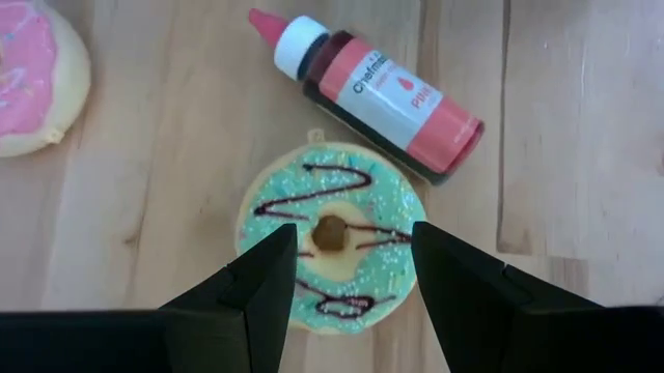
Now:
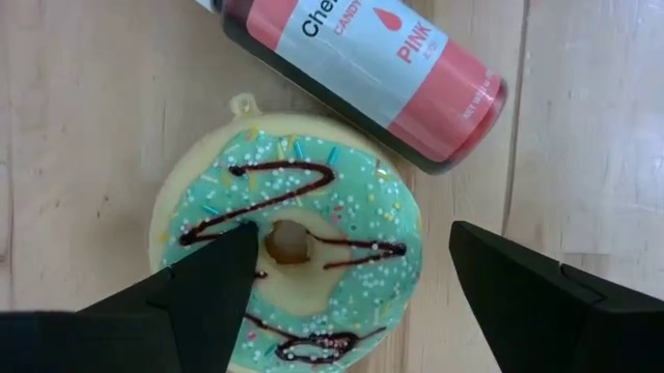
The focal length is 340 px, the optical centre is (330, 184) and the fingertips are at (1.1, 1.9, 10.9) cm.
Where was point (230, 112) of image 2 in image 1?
[306, 139]
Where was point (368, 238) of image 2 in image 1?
[389, 226]
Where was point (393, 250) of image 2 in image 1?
[405, 237]
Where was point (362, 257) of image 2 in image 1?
[384, 240]
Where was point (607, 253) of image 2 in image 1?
[585, 259]
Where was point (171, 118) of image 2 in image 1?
[260, 146]
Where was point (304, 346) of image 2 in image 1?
[336, 304]
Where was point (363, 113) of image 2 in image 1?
[391, 142]
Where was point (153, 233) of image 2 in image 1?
[241, 208]
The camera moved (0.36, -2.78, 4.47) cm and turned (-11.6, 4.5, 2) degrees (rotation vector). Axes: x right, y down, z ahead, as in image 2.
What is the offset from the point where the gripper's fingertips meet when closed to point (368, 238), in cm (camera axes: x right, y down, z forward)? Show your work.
Match in image 1: (389, 226)
Lens distortion: small
Without the rotation = (389, 226) rotated by (11.6, -4.5, -2) degrees = (362, 155)
Disparity in y = 155 - 238 = -83 px
Pixels from centre = 155 - 184 = -29 px
Depth = (focal length × move down - pixels from centre × move ahead) / disparity = (340 × (-2.78) - (-29) × 4.47) / (-83) = (-945.2 - (-129.63)) / (-83) = -815.57 / (-83) = 9.8 cm
Right of the camera = (x - centre x) × depth / focal length = (368 - 330) × 9.8 / 340 = 1.1 cm
Down from the camera = (y - centre y) × depth / focal length = (238 - 184) × 9.8 / 340 = 1.6 cm
From the fingertips = (right, down, depth) - fingertips = (1.1, 1.6, 9.8) - (1.1, 1.9, 10.9) = (0.0, -0.3, -1.1) cm
Would closing now pinch that exact spot? yes
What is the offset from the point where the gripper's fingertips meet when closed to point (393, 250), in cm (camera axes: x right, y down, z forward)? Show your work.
Match in image 1: (405, 237)
Lens distortion: small
Without the rotation = (405, 237) rotated by (11.6, -4.5, -2) degrees = (377, 165)
Disparity in y = 165 - 250 = -85 px
Pixels from centre = 165 - 184 = -19 px
Depth = (focal length × move down - pixels from centre × move ahead) / disparity = (340 × (-2.78) - (-19) × 4.47) / (-85) = (-945.2 - (-84.93)) / (-85) = -860.27 / (-85) = 10.1 cm
Right of the camera = (x - centre x) × depth / focal length = (393 - 330) × 10.1 / 340 = 1.9 cm
Down from the camera = (y - centre y) × depth / focal length = (250 - 184) × 10.1 / 340 = 2.0 cm
From the fingertips = (right, down, depth) - fingertips = (1.9, 2.0, 10.1) - (1.1, 1.9, 10.9) = (0.8, 0.1, -0.8) cm
Would closing now pinch that exact spot? yes
